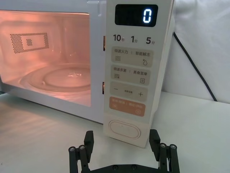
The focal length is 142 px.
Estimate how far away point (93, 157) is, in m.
0.24
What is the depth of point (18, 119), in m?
0.32
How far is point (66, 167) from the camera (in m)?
0.22
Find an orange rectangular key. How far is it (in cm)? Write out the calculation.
Position in the image: (126, 107)
Edges: (109, 102), (145, 110)
Apparent size = sqrt((145 - 109)**2 + (110 - 102)**2) = 37 px
True size ~ 5.8 cm
Depth = focal length * true size / apparent size = 142 * 5.8 / 37 = 22.3 cm
